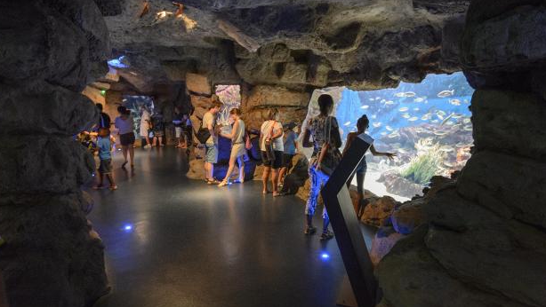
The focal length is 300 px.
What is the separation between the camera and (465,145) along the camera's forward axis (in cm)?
2620

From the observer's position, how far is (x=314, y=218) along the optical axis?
18.6 feet

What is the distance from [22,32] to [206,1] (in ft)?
6.42

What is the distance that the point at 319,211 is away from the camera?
6.12 metres

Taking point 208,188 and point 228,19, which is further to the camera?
point 208,188

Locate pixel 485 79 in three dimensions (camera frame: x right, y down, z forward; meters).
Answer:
(1.19, -0.42, 1.70)

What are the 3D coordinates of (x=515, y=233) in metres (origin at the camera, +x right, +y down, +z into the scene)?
(1.12, 0.37, 1.41)

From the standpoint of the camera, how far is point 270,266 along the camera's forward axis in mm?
3821

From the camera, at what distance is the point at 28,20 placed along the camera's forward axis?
238 centimetres

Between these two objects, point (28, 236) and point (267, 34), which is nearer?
point (28, 236)

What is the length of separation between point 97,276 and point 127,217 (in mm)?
2545

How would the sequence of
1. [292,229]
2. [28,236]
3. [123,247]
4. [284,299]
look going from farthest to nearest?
[292,229] → [123,247] → [284,299] → [28,236]

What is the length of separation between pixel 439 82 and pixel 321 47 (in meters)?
55.9

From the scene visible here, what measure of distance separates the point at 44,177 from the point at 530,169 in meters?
3.32

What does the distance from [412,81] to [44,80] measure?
721cm

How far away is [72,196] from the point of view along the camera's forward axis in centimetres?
288

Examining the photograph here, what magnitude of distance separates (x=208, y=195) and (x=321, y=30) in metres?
4.33

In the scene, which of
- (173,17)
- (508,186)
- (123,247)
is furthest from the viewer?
(173,17)

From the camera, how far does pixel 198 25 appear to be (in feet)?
22.0

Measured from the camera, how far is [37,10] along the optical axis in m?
2.44

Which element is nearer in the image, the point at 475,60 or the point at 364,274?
the point at 475,60

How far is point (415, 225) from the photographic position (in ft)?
9.95

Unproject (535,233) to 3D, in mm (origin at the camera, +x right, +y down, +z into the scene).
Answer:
(1185, 363, 1375)
